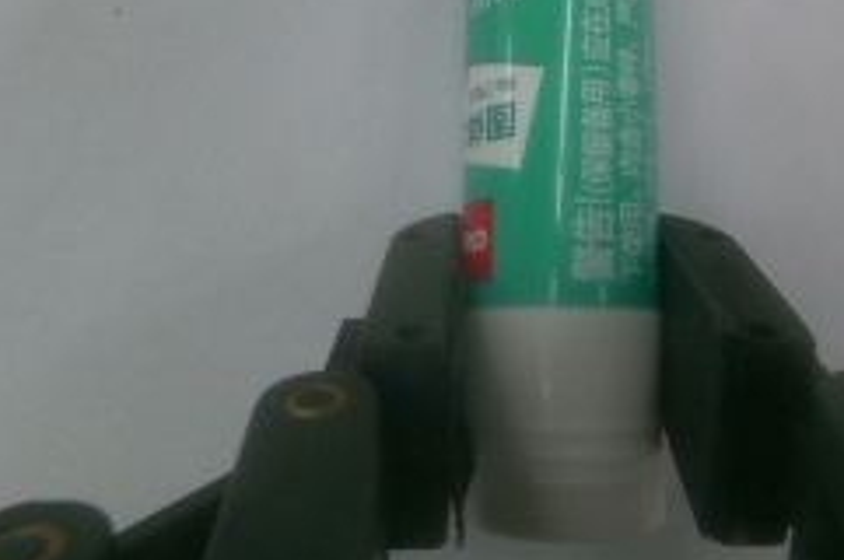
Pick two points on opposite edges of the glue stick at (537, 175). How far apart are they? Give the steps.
Real size: about 2.3 cm
Endpoints: (468, 177), (654, 172)
Size in the image = sqrt((654 - 468)^2 + (177 - 172)^2) = 186 px
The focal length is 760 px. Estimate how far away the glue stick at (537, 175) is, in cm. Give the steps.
Distance = focal length * real size / size in the image = 760 * 2.3 / 186 = 9.4 cm
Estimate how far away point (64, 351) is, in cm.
11.6
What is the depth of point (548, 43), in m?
0.092
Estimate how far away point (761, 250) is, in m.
0.116
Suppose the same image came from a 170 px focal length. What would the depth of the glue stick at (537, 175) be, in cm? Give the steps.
Distance = focal length * real size / size in the image = 170 * 2.3 / 186 = 2.1 cm
